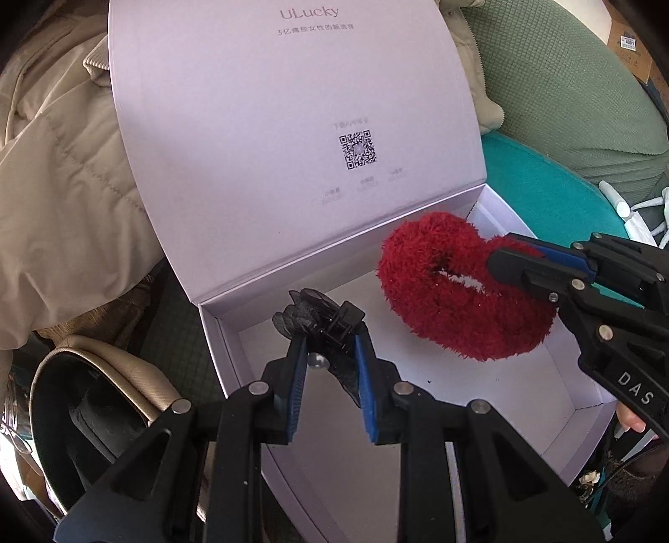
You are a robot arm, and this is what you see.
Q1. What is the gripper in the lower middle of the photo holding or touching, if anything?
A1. It is holding a dark, shiny object that looks like a hair clip.

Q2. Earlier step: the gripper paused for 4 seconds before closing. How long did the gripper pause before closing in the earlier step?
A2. 4 seconds

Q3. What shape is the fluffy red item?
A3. It is a rounded ring with a small gap in the middle.

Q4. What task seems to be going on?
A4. Small hair accessories seem to be being put into or taken out of a box using grippers.

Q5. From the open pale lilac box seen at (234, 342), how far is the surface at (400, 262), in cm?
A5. About 11.2 cm

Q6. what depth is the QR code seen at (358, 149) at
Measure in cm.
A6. About 12.6 cm

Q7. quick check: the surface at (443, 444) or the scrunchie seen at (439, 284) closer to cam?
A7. The surface at (443, 444)

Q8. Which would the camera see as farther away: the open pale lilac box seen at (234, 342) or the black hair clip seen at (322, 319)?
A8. The open pale lilac box

